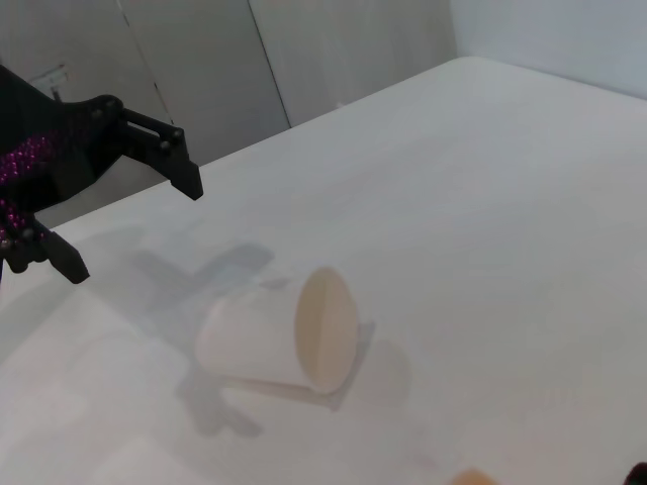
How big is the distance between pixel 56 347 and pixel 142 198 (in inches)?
9.09

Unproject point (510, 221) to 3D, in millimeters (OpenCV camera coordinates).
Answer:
(136, -17, 465)

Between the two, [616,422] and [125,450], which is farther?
[125,450]

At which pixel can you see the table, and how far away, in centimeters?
(504,202), 48.7 centimeters

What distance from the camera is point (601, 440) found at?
0.977 feet

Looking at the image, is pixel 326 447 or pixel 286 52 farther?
pixel 286 52

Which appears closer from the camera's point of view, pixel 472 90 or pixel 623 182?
pixel 623 182

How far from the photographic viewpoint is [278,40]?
188.1 centimetres

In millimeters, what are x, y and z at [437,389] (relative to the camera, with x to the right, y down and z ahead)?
(60, 82, 347)

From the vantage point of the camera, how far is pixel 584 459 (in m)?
0.292

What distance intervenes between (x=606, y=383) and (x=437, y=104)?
1.395ft

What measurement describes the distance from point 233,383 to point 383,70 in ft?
3.797

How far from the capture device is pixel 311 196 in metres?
0.575

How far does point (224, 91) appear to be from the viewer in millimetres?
2024

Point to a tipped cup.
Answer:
[278,343]

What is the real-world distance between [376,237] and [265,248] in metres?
0.097

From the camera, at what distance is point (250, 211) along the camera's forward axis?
58.0cm

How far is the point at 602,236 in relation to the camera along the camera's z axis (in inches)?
16.70

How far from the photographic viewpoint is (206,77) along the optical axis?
197.6 cm
